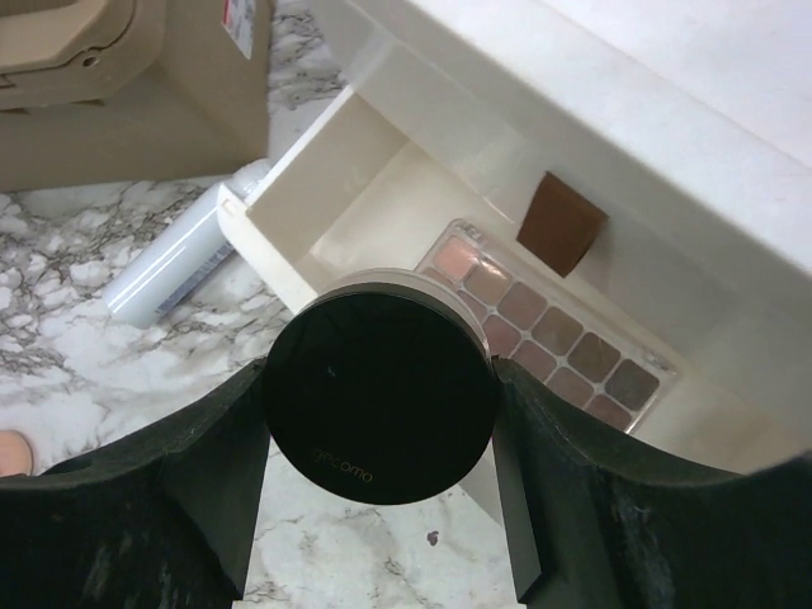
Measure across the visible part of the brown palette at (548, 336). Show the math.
Actual size: about 13.0 cm
Opposite edges: (428, 252), (647, 406)
Apparent size = sqrt((647 - 428)^2 + (406 - 252)^2) = 268 px
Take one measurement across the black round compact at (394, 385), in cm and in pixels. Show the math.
Actual size: about 6.0 cm
Opposite edges: (269, 428), (486, 355)
Apparent size = sqrt((486 - 269)^2 + (428 - 355)^2) = 229 px
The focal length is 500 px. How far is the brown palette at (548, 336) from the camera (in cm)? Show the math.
Distance = focal length * actual size / apparent size = 500 * 13.0 / 268 = 24.3 cm
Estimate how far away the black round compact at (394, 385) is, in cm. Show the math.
Distance = focal length * actual size / apparent size = 500 * 6.0 / 229 = 13.1 cm
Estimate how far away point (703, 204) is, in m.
0.092
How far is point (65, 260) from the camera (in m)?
0.424
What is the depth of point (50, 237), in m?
0.431
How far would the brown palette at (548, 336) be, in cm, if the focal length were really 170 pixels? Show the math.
Distance = focal length * actual size / apparent size = 170 * 13.0 / 268 = 8.2 cm
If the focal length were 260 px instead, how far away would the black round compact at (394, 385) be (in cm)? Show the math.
Distance = focal length * actual size / apparent size = 260 * 6.0 / 229 = 6.8 cm
